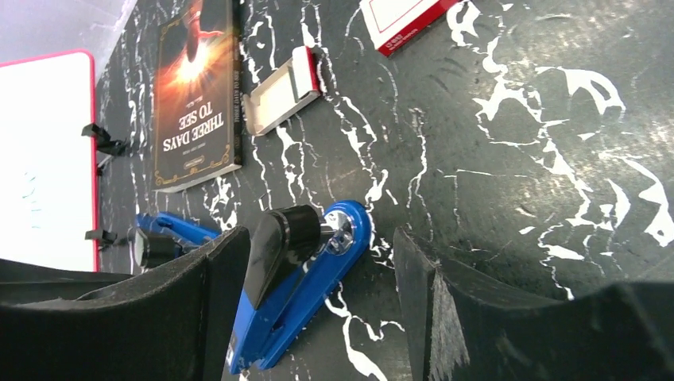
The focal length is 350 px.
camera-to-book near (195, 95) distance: 14 inches
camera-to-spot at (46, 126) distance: 20 inches
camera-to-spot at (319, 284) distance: 9 inches
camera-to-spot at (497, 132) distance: 7 inches
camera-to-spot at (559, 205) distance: 6 inches
